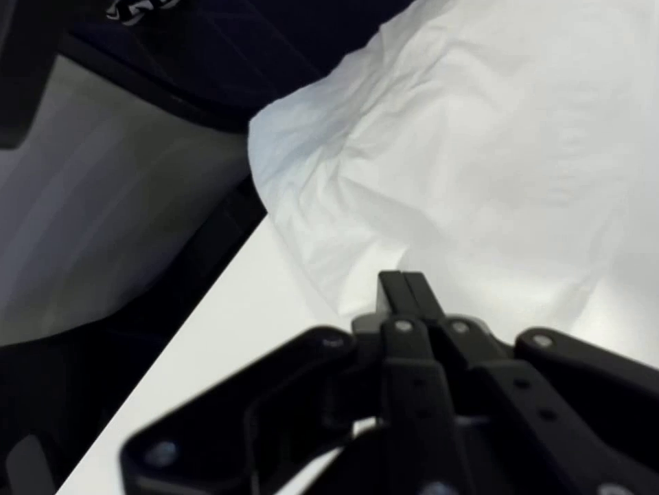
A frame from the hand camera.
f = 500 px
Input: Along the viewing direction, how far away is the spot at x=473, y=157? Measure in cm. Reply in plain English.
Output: The depth is 20.9 centimeters.
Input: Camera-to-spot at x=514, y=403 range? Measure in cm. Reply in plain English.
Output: Roughly 9.2 centimeters.
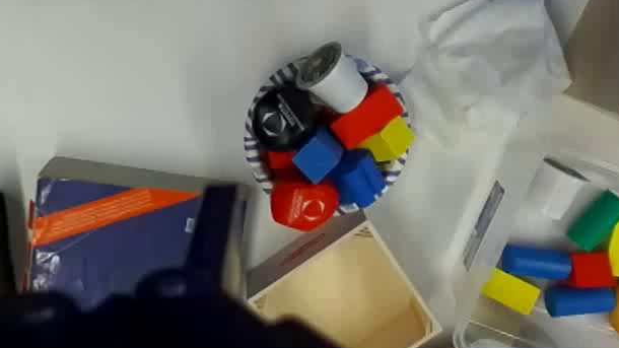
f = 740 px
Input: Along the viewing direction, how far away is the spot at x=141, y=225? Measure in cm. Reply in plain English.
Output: The depth is 65.7 centimeters.
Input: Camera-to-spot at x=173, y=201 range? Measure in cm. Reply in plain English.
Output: Roughly 65.7 centimeters.
